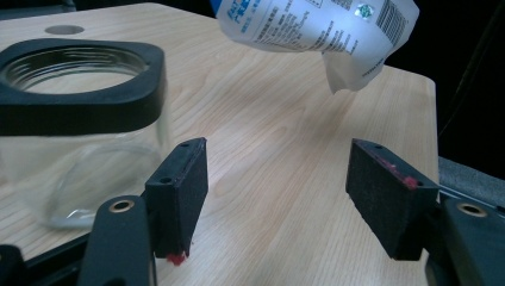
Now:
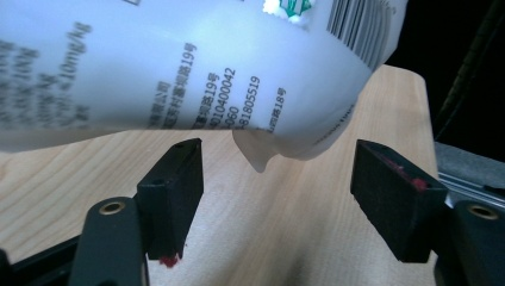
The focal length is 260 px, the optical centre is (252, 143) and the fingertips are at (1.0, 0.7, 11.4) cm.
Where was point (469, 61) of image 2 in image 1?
[470, 67]
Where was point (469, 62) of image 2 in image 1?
[469, 68]
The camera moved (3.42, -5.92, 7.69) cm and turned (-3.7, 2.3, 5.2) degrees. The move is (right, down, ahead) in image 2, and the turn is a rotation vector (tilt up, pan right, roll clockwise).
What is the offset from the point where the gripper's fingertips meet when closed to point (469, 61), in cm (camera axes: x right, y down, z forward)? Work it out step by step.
In image 1: (470, 67)
Lens distortion: small
Without the rotation = (470, 67) rotated by (3.7, -2.3, -5.2) degrees = (449, 32)
Shift in y = 32 − 61 = -29 px
Pixels from centre = 32 − 143 = -111 px
Depth = (focal length × move down − pixels from centre × move ahead) ÷ shift = (260 × (-5.92) − (-111) × 7.69) ÷ (-29) = (-1539.2 − (-853.59)) ÷ (-29) = -685.61 ÷ (-29) = 23.6 cm
Right of the camera ≈ 20.0 cm
Down from the camera ≈ -7.6 cm
Offset = (right, down, depth) − fingertips = (20.0, -7.6, 23.6) − (1.0, 0.7, 11.4) = (19.0, -8.3, 12.2) cm
Between the fingers? no
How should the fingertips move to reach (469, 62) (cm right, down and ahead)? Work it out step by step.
In image 1: (469, 68)
Lens distortion: small
Without the rotation = (469, 68) rotated by (3.7, -2.3, -5.2) degrees = (448, 33)
Shift in y = 33 − 62 = -29 px
Pixels from centre = 33 − 143 = -110 px
Depth = (focal length × move down − pixels from centre × move ahead) ÷ shift = (260 × (-5.92) − (-110) × 7.69) ÷ (-29) = (-1539.2 − (-845.9)) ÷ (-29) = -693.3 ÷ (-29) = 23.9 cm
Right of the camera ≈ 20.2 cm
Down from the camera ≈ -7.5 cm
Offset = (right, down, depth) − fingertips = (20.2, -7.5, 23.9) − (1.0, 0.7, 11.4) = (19.2, -8.2, 12.5) cm
Between the fingers? no
